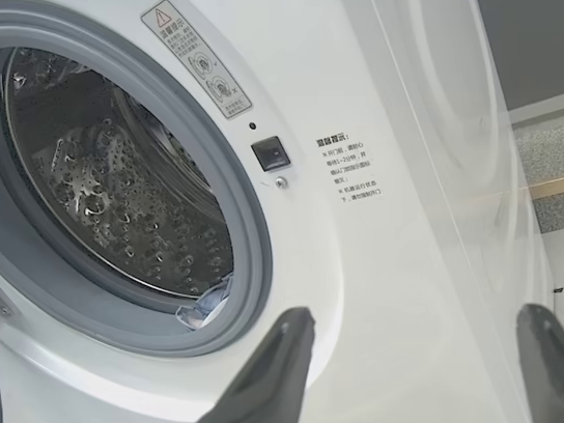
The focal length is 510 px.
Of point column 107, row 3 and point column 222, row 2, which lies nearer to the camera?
Point column 222, row 2

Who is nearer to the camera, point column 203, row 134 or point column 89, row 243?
Point column 203, row 134

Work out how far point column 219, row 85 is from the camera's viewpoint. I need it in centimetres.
38.6cm

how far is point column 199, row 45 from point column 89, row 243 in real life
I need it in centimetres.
36.5cm

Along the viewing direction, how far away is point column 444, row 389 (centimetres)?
42.3cm

